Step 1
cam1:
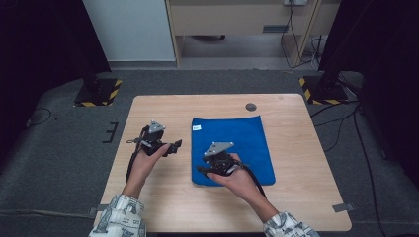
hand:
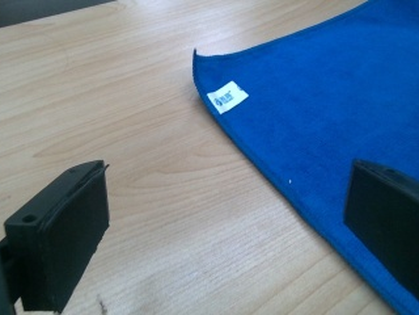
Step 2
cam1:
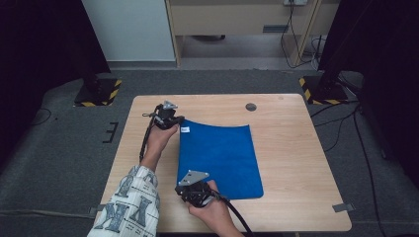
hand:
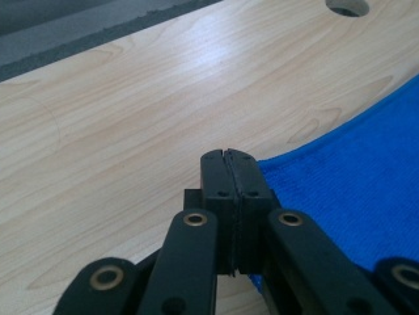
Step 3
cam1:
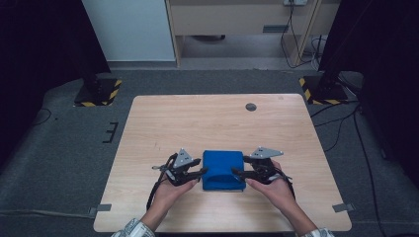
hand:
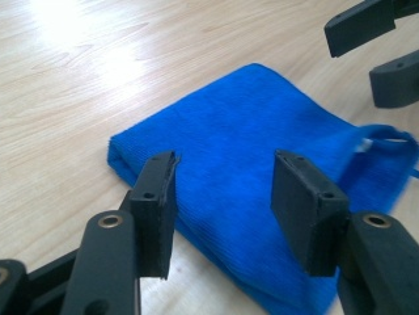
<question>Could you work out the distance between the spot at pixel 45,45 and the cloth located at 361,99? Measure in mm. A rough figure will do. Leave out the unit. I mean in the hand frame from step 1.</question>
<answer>299</answer>
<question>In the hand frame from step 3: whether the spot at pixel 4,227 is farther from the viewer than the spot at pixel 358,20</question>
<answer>nope</answer>
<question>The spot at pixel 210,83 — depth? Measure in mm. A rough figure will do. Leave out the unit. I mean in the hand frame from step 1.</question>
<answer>239</answer>
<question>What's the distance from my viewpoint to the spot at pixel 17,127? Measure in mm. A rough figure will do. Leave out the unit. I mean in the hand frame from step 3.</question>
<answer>198</answer>
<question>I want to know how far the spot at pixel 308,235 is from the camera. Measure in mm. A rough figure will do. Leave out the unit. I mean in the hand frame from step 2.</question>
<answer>66</answer>
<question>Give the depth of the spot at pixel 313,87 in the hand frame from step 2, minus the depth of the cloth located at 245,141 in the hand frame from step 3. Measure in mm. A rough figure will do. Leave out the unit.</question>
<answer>65</answer>
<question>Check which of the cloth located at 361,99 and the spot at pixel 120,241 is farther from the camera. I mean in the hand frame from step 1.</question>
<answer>cloth located at 361,99</answer>
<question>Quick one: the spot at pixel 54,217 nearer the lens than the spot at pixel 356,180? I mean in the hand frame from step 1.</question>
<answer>yep</answer>
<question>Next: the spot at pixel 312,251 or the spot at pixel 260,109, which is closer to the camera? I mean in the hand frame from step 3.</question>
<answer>spot at pixel 312,251</answer>
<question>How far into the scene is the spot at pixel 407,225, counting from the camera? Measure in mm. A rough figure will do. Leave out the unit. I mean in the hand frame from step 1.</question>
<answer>73</answer>
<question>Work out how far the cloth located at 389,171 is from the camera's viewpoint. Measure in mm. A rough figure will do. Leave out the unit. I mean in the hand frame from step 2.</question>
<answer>206</answer>
